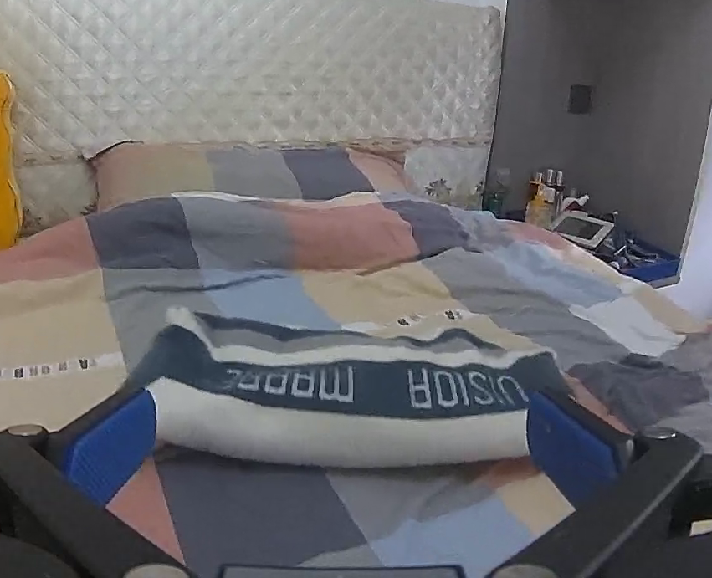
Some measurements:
Prompt: Could you work out the distance between the spot at pixel (558,279) and the spot at pixel (491,183) in cm? Tell me briefly.
Response: Looks like 62.1 centimetres.

Prompt: How far does the camera sit from the spot at pixel (103,276) in cm? Tell me briefly.
Response: Estimated at 94.6 centimetres.

Prompt: Give a pixel on a quilted cream headboard, and its distance along the optical axis in cm. Write "unknown" for anything that's not in the picture.
Response: (135,67), 119.3 centimetres

